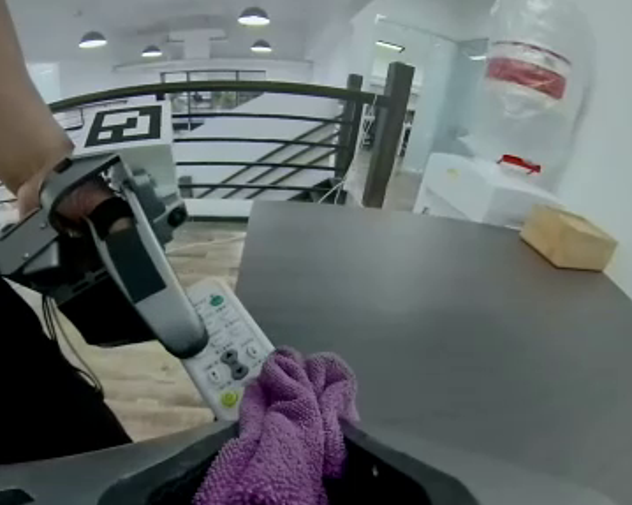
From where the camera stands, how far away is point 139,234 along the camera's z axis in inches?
5.09

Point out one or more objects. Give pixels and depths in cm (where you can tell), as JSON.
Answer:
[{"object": "cloth", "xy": [275, 481]}, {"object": "remote", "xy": [222, 340], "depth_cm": 13.9}]

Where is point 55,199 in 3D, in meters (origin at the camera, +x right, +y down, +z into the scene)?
(-0.145, -0.036, 0.111)

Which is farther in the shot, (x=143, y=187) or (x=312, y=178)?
(x=312, y=178)

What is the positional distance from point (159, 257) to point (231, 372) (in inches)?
2.92

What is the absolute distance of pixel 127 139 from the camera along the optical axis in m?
0.14

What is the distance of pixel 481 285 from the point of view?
1.042 feet

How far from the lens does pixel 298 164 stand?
2646 millimetres

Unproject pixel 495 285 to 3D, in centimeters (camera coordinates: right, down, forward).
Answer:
(24.3, 3.9, 32.4)

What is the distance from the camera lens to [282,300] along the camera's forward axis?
24.2 centimetres

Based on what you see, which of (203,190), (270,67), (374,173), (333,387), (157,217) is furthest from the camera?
(270,67)

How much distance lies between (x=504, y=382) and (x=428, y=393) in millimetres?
82

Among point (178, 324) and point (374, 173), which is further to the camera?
point (374, 173)

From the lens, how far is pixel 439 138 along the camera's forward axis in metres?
3.72

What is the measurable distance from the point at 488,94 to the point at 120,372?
1523mm

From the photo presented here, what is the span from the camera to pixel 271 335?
8.01 inches

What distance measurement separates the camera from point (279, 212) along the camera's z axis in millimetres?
414

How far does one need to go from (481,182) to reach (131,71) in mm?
5090
